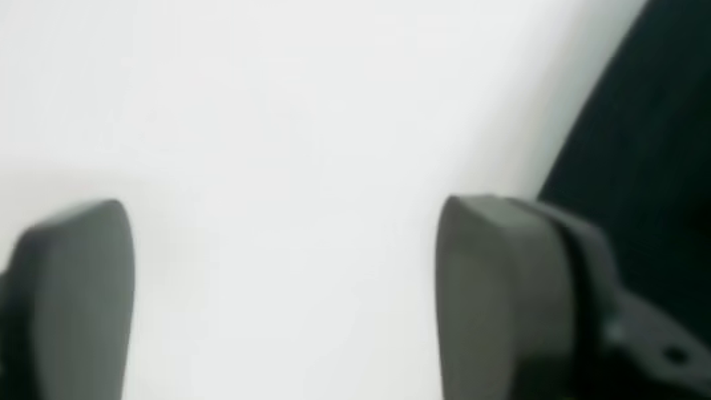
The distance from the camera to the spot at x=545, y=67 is 19 centimetres.
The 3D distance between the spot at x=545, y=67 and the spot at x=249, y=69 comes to 8 centimetres.
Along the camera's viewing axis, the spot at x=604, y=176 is 19 centimetres out.
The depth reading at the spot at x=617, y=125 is 18 centimetres.
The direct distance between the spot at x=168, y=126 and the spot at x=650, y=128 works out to 13 centimetres.
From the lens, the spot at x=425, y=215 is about 20 centimetres away.
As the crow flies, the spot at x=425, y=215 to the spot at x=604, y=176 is 4 centimetres.
